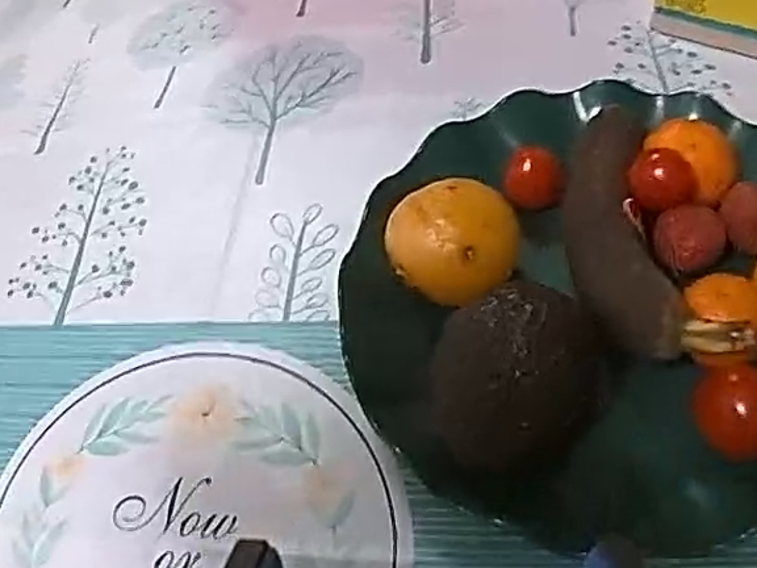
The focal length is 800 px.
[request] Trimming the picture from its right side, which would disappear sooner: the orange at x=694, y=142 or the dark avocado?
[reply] The orange
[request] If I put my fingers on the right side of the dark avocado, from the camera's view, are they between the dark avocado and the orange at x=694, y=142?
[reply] Yes
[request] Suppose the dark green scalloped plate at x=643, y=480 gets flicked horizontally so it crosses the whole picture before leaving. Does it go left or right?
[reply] Left
